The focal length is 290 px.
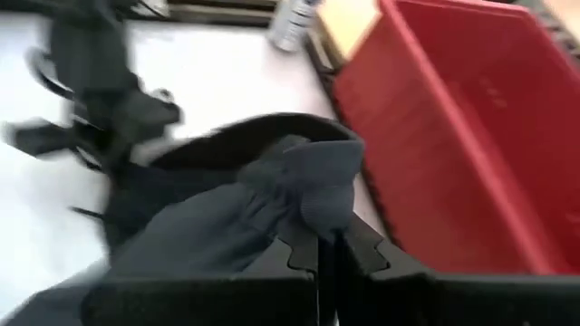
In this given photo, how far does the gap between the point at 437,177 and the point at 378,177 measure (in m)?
0.124

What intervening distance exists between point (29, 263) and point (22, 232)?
3.9 cm

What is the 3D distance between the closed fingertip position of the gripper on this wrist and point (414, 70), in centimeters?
34.5

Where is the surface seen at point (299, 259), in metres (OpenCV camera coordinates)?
(0.002, 0.021, 0.063)

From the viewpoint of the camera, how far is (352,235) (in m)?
0.076

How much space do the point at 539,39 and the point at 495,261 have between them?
0.506 metres

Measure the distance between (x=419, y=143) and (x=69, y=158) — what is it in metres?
0.479

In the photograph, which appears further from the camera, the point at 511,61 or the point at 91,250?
the point at 511,61

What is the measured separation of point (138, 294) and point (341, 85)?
56.9 cm

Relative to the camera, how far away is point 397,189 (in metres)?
0.473

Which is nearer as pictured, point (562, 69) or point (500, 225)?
point (500, 225)

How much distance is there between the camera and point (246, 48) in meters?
0.590

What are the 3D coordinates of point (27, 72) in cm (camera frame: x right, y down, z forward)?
(-37.3, -12.9, 41.0)

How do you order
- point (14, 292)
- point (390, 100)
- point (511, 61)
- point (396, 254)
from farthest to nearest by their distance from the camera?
point (511, 61), point (390, 100), point (14, 292), point (396, 254)

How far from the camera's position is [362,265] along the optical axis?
0.062 m

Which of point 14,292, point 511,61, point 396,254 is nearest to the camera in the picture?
point 396,254

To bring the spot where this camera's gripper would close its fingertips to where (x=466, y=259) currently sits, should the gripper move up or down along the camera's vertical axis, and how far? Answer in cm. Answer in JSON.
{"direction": "down", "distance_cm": 10.4}

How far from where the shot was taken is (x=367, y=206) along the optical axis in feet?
1.752

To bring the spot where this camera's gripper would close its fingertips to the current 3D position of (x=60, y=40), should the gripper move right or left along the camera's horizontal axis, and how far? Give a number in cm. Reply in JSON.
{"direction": "left", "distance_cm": 20.7}

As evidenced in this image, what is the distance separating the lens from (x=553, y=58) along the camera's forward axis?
57.0 cm

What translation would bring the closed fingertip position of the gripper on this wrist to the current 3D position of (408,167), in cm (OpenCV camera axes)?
(16.5, -1.4, 33.5)

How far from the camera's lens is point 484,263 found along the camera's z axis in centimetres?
35.2

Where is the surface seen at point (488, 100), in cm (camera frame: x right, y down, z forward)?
(45.8, -14.8, 68.2)

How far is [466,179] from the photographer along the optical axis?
35.8cm

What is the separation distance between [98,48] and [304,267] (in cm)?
28.7

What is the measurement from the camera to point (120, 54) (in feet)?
0.863

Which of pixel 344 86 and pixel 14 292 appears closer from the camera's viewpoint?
pixel 14 292
